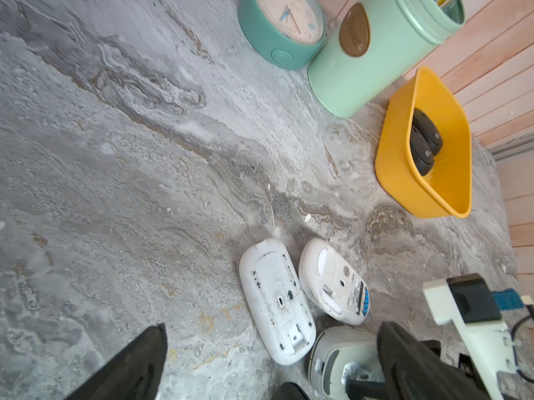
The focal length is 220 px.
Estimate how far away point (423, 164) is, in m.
0.377
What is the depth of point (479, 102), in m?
0.542
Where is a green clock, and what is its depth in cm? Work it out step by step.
Pixel: (283, 27)
Edge pixels: (244, 34), (325, 34)
Size in the image = 325 - 244 = 81 px
True size ≈ 11.1 cm
Depth = focal length * true size / size in the image = 220 * 11.1 / 81 = 30.1 cm
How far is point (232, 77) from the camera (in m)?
0.270
